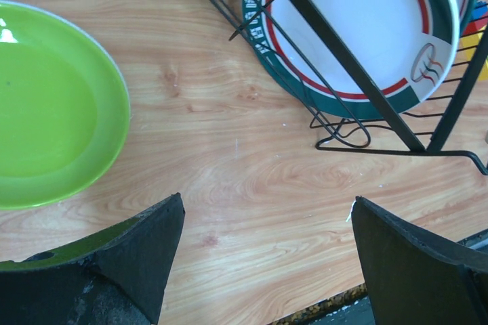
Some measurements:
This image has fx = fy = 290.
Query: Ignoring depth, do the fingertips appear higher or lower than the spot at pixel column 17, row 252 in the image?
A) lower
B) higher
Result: B) higher
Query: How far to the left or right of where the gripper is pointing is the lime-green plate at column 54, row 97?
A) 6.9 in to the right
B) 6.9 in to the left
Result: B) 6.9 in to the left
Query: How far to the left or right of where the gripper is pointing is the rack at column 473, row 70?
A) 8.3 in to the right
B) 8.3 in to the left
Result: A) 8.3 in to the right
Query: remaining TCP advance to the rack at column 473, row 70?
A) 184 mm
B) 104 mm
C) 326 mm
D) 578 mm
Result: A) 184 mm
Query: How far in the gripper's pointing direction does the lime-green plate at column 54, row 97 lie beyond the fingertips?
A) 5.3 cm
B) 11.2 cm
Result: B) 11.2 cm
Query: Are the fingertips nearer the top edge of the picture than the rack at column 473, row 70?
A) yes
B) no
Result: B) no
